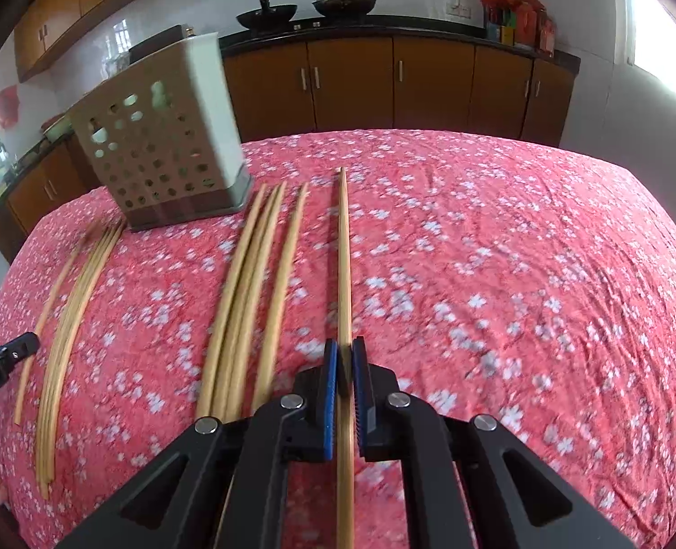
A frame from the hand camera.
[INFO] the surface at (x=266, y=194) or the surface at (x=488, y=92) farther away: the surface at (x=488, y=92)
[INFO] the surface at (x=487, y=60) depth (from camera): 0.906 m
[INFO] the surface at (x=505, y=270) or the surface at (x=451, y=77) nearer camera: the surface at (x=505, y=270)
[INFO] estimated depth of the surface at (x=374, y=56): 0.946 m
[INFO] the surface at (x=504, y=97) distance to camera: 1.055 m
